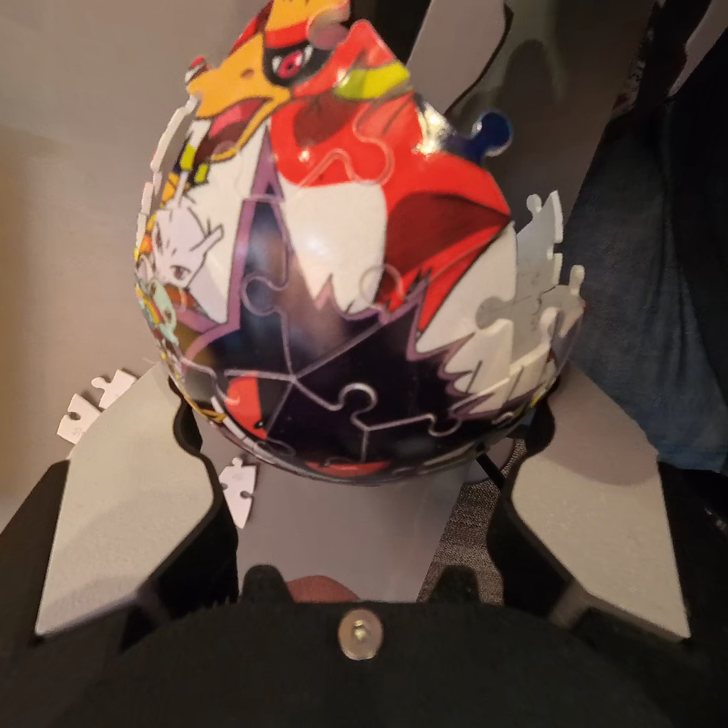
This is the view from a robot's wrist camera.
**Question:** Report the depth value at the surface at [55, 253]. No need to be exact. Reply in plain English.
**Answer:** Looking through the camera, the surface at [55, 253] is about 17 cm away.

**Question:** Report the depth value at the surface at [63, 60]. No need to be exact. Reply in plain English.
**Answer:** Looking through the camera, the surface at [63, 60] is about 16 cm away.

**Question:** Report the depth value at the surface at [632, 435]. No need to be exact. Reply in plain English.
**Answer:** Looking through the camera, the surface at [632, 435] is about 9 cm away.

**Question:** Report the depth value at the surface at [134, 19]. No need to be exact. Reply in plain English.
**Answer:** Looking through the camera, the surface at [134, 19] is about 16 cm away.

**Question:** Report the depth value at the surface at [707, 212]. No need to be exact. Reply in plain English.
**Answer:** Looking through the camera, the surface at [707, 212] is about 20 cm away.

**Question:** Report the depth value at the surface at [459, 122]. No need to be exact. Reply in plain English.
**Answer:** Looking through the camera, the surface at [459, 122] is about 18 cm away.

